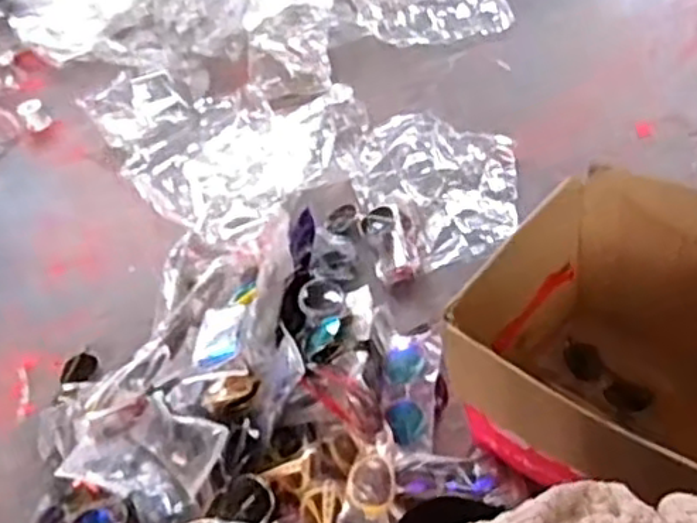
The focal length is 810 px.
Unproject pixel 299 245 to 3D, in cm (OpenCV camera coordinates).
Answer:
(-7.2, -2.5, 128.5)

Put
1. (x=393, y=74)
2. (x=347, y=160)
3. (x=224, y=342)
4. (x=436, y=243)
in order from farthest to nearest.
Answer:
(x=393, y=74), (x=347, y=160), (x=436, y=243), (x=224, y=342)

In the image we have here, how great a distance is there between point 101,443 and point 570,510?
32.34 inches

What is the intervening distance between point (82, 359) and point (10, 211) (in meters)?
0.507

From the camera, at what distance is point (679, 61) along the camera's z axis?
4.476 feet

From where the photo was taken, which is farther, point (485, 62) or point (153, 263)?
point (485, 62)

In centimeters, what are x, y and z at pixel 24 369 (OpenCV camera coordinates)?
(-46.8, 16.1, 127.1)

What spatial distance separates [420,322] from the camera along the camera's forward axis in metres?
1.171

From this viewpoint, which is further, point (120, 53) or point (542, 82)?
point (120, 53)

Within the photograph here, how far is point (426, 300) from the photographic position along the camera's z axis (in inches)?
48.13

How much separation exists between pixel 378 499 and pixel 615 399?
1.081ft

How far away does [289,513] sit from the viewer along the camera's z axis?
99.1 centimetres

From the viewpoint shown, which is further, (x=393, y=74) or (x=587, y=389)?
(x=393, y=74)

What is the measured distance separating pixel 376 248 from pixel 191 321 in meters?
0.296

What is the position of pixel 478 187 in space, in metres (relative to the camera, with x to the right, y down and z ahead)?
(0.218, -0.123, 1.319)

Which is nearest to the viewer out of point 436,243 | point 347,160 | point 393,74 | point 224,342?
point 224,342

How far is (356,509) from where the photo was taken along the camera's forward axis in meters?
0.930

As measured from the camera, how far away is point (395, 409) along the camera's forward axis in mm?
1049

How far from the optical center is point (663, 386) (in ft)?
3.493

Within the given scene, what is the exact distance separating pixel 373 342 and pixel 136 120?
2.418 ft

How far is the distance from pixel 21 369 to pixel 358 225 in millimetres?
540

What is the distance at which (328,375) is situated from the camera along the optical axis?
1036 millimetres

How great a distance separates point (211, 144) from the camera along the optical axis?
1.506 m
